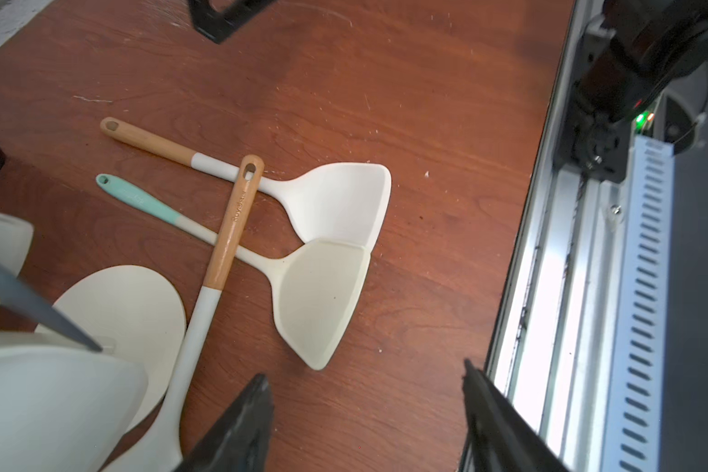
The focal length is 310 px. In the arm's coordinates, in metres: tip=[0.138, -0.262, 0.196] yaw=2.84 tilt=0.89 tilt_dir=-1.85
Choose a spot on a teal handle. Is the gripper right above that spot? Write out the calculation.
Teal handle: pixel (129, 193)
Where the gripper would land: (376, 364)
Error right in the image ≈ -0.257 m
Error up in the image ≈ 0.152 m
Image right, in the arm's axes = (cos(yaw), sin(yaw)) = (cos(2.84), sin(2.84)) = (-0.955, 0.297)
Image up, in the arm's axes = (-sin(yaw), cos(yaw)) = (-0.297, -0.955)
Move = error right * image right + error up * image up = -0.257 * (-0.955, 0.297) + 0.152 * (-0.297, -0.955) = (0.200, -0.221) m
Target = tip + move = (0.138, -0.262) + (0.200, -0.221) = (0.338, -0.483) m
Length of the move = sqrt(0.200^2 + (-0.221)^2) = 0.298 m
Lined up (within 0.02 m)? 0.298 >= 0.02, so no
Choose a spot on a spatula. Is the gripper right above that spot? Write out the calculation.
Spatula: pixel (336, 201)
Where the gripper would land: (376, 364)
Error right in the image ≈ -0.038 m
Error up in the image ≈ 0.135 m
Image right, in the arm's axes = (cos(yaw), sin(yaw)) = (cos(2.84), sin(2.84)) = (-0.955, 0.297)
Image up, in the arm's axes = (-sin(yaw), cos(yaw)) = (-0.297, -0.955)
Move = error right * image right + error up * image up = -0.038 * (-0.955, 0.297) + 0.135 * (-0.297, -0.955) = (-0.004, -0.140) m
Target = tip + move = (0.138, -0.262) + (-0.004, -0.140) = (0.134, -0.402) m
Length of the move = sqrt((-0.004)^2 + (-0.140)^2) = 0.140 m
Lined up (within 0.02 m)? 0.140 >= 0.02, so no
